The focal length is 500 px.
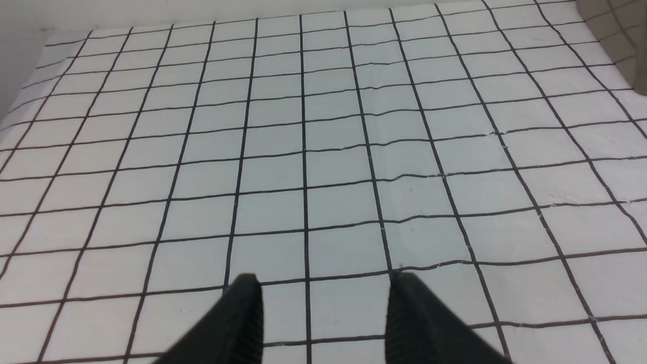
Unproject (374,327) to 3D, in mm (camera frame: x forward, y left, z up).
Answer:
(265, -26, -76)

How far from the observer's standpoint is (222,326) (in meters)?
0.089

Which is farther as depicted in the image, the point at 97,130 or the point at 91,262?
the point at 97,130

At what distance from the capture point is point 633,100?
15.34 inches

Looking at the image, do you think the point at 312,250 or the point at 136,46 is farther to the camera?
the point at 136,46

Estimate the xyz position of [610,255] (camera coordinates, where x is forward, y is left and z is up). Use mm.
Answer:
(286, -160, -41)

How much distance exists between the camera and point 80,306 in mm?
291

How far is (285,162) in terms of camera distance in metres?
0.372

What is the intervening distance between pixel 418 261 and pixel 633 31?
9.51 inches

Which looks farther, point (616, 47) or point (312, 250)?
point (616, 47)

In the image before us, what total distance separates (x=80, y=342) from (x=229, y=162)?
0.159 m

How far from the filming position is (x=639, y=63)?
37.6 centimetres

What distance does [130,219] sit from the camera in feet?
1.117

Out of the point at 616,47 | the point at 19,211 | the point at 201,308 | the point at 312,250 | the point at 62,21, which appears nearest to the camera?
the point at 201,308

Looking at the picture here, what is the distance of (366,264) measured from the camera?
29.6cm

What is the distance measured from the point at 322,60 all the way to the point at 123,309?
0.290m

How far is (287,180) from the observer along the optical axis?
0.357 m

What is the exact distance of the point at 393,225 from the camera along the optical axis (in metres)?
0.316

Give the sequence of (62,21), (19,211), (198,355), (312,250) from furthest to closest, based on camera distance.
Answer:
1. (62,21)
2. (19,211)
3. (312,250)
4. (198,355)

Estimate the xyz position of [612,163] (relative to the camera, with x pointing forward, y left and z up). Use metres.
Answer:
(0.341, -0.192, 0.012)

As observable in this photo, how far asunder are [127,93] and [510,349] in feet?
1.252

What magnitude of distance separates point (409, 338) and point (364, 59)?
403 mm

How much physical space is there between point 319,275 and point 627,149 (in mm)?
229
